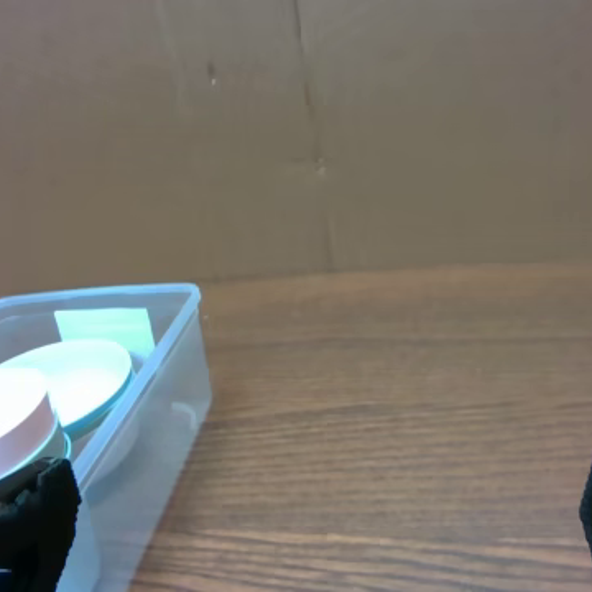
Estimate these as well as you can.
1. Which direction, left or right, aligns the end effector with the container located at (132, 454)? Answer in a sentence.
The container located at (132, 454) is positioned to the gripper's left.
2. How far ahead of the fingertips, along the approach axis, is the container located at (132, 454)? Measure in m. Answer in a sentence.
The forward distance from the fingertips along the gripper's axis to the container located at (132, 454) is 0.155 metres.
